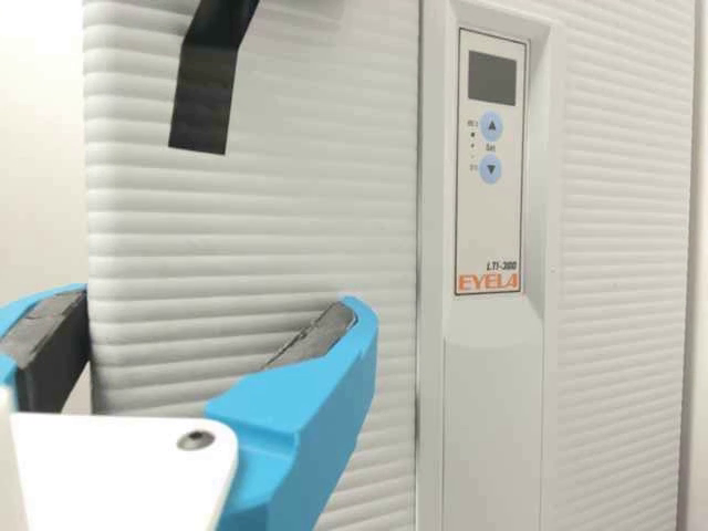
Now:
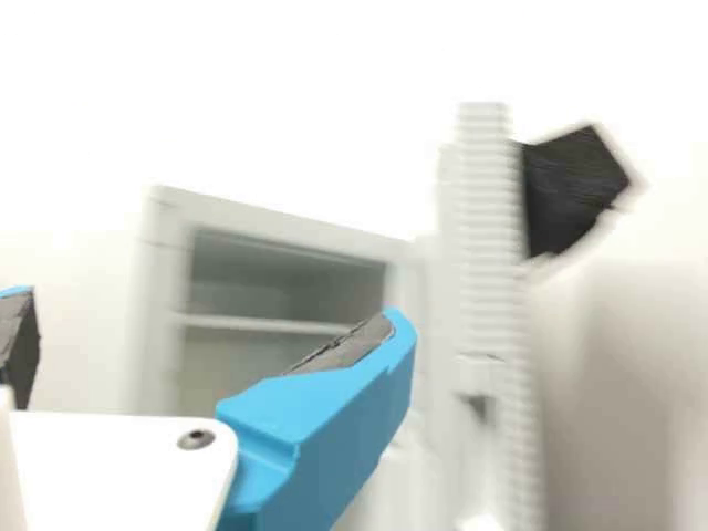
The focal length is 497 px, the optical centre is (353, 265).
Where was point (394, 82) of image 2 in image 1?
out of view
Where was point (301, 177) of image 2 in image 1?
out of view
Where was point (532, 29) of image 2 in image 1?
out of view
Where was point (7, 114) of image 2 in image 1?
out of view
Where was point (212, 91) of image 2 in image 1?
out of view
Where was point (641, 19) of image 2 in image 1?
out of view
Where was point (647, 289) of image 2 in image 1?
out of view
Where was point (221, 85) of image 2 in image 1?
out of view
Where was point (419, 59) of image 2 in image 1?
out of view
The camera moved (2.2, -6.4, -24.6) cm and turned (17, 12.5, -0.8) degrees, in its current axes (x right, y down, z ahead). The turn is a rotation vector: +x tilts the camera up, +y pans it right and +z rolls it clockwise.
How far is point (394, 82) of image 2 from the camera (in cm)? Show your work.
Match in image 1: out of view, so can't triangulate
Estimated depth ≈ 59.5 cm
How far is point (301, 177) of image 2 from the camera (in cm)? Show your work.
Match in image 1: out of view, so can't triangulate
Estimated depth ≈ 51.9 cm
